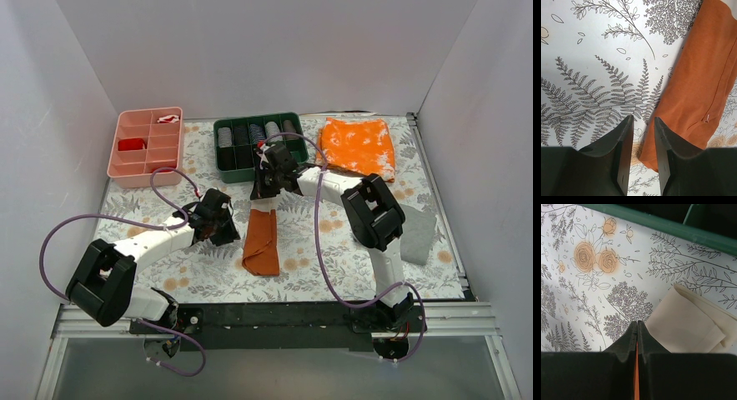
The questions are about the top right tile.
In this image, the underwear near (x=714, y=74) sits on the gripper's right.
Counting only the direction the gripper points, the underwear near (x=714, y=74) is ahead of the jaw tips by 57 millimeters.
